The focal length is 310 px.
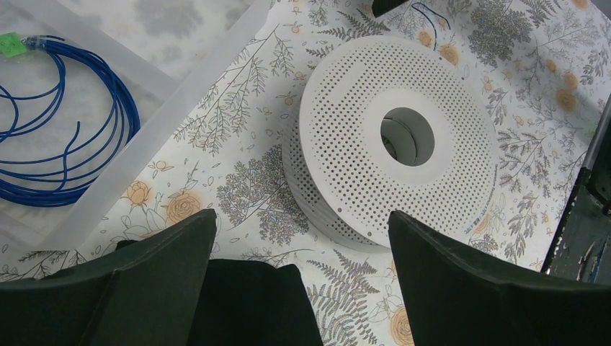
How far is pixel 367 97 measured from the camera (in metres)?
0.267

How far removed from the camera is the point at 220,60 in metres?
0.277

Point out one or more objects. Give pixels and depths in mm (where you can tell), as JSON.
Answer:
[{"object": "spool", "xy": [339, 143], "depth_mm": 251}, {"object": "coiled cables", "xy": [134, 115]}, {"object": "clear tray", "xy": [194, 80]}, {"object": "black cloth", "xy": [252, 303], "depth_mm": 226}]

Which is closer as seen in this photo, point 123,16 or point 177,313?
point 177,313

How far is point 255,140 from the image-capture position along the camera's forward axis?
0.299 m

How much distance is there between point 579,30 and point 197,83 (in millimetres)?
610

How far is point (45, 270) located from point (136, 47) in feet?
0.662

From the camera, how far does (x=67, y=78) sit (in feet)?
0.849

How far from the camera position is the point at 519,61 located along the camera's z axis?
439mm

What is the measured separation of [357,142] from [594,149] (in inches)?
16.38

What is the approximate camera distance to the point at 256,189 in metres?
0.289

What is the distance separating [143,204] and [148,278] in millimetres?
196

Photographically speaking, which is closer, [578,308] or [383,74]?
[578,308]

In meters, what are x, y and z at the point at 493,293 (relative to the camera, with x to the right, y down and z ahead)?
(0.041, 0.026, 0.068)

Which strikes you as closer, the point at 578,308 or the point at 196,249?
the point at 578,308

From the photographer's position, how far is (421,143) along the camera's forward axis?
0.292m

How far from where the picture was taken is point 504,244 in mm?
355

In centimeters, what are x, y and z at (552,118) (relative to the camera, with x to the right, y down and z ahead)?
(34.6, -8.1, 43.1)
